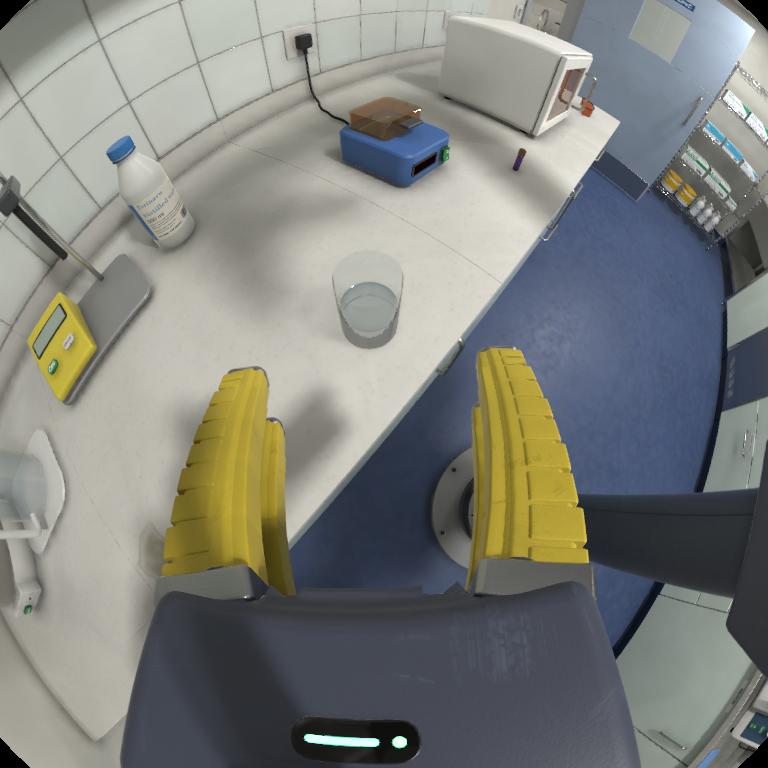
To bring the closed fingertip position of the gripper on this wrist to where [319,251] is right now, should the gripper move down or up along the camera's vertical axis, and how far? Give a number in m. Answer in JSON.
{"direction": "up", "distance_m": 0.184}

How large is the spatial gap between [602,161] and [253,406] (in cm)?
316.6

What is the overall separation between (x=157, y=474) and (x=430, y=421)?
1.045 m

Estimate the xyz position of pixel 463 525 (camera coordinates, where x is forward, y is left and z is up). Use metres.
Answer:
(1.046, -0.290, -0.517)

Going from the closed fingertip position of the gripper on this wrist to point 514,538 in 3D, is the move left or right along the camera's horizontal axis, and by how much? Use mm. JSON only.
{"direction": "right", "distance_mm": 33}

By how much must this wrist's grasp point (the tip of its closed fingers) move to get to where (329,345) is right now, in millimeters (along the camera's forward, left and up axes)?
(204, 57, 51)

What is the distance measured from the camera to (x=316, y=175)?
43.8 cm

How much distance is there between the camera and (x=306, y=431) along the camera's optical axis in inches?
12.72

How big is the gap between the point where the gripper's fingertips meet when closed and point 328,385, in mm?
199

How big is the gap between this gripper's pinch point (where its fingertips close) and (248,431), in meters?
0.064

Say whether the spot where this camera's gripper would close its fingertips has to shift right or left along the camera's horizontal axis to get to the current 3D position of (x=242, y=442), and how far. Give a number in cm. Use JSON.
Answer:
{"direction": "left", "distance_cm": 4.0}

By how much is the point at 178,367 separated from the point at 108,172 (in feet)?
1.445

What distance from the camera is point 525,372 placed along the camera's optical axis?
0.112 m

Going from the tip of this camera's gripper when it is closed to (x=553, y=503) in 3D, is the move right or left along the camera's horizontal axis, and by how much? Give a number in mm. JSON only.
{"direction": "right", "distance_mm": 45}

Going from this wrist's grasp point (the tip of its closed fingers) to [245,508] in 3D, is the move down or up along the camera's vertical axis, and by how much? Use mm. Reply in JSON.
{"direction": "down", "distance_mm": 25}

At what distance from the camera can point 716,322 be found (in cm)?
149.7

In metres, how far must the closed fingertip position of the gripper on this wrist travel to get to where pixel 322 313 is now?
0.244

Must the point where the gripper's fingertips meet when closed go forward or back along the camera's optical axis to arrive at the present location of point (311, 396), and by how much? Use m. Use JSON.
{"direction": "forward", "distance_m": 0.187}

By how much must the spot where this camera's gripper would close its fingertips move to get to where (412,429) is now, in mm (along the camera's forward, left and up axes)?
(1082, -117, -172)

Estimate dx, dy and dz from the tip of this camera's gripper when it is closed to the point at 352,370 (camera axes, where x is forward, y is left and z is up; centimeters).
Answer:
(19.7, 2.9, 2.2)
